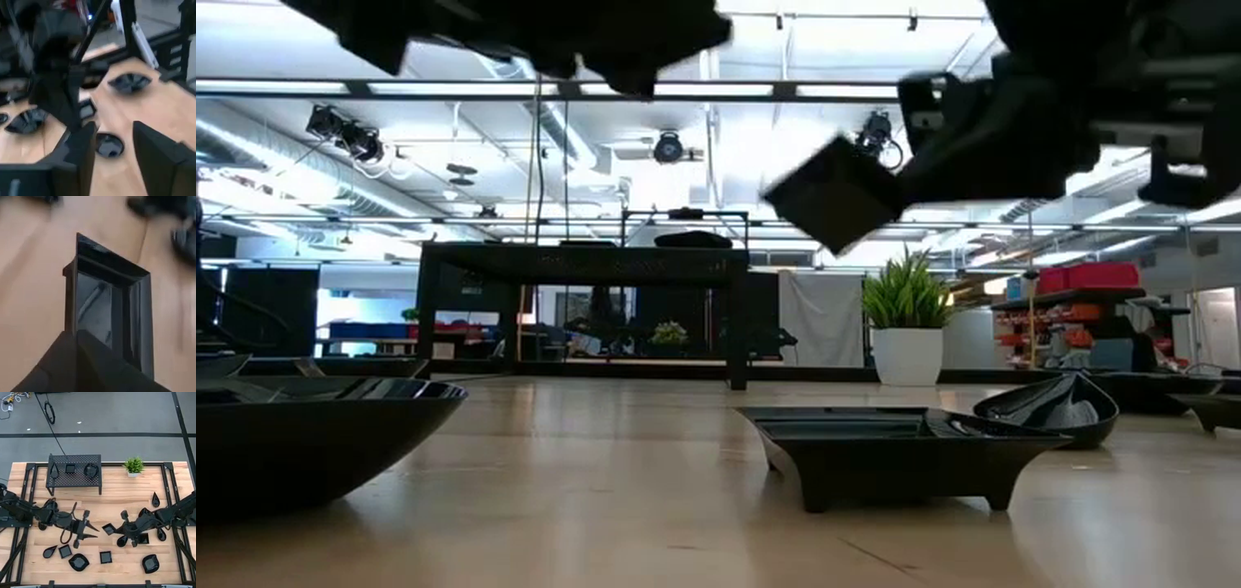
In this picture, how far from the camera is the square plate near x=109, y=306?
Approx. 146mm.

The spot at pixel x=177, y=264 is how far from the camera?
Approx. 461mm.

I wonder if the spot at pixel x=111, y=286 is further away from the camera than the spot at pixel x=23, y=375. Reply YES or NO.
NO.

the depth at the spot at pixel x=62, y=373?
Approx. 69mm.

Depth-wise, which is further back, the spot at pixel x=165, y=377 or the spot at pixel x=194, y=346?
The spot at pixel x=194, y=346.

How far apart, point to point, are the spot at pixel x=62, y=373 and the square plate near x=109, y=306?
Approx. 79mm.

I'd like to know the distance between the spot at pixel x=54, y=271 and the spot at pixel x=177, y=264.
Approx. 239mm.

